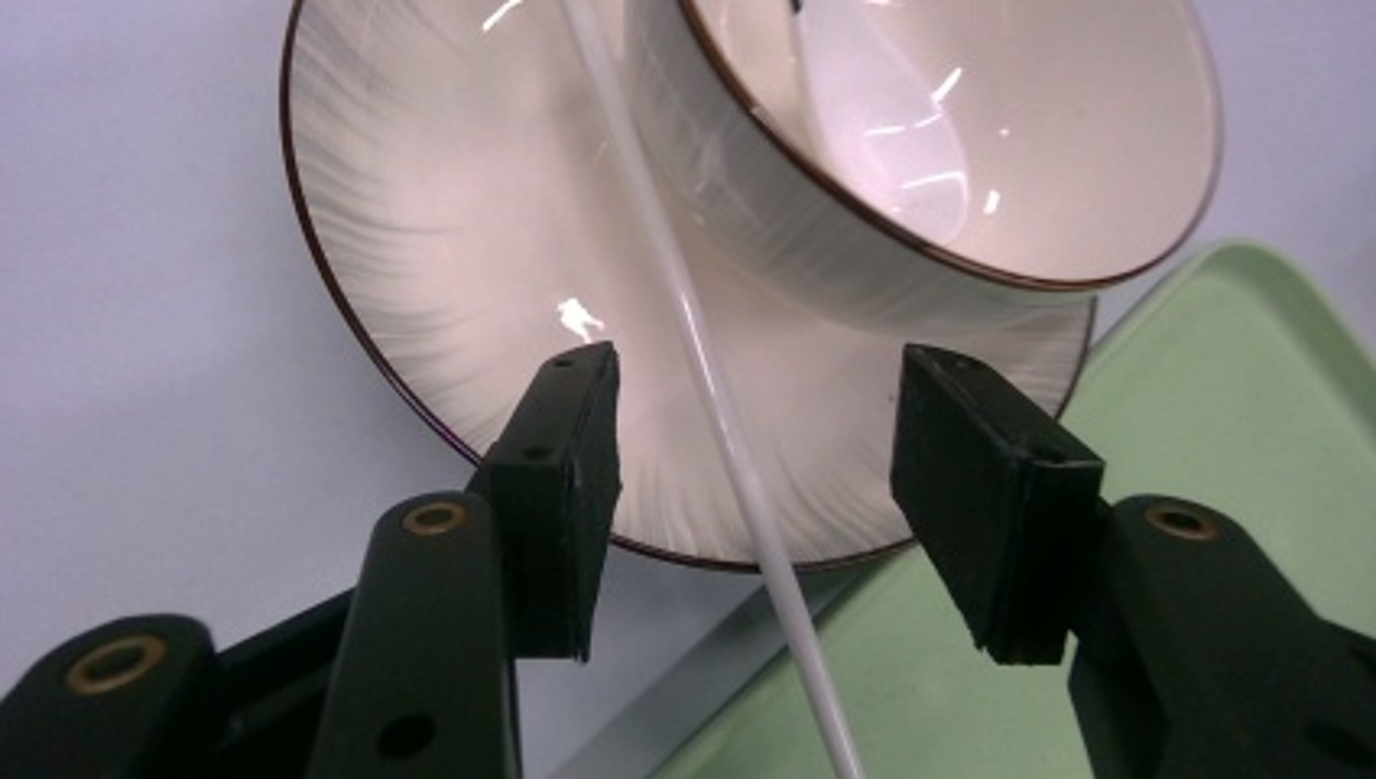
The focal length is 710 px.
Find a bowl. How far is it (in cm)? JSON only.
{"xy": [942, 157], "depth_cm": 16.4}
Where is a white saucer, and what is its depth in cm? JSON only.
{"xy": [478, 251], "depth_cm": 15.1}
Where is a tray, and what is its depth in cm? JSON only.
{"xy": [1221, 410], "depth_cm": 20.9}
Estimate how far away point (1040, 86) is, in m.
0.15
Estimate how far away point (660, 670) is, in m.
0.14
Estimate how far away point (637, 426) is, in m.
0.14
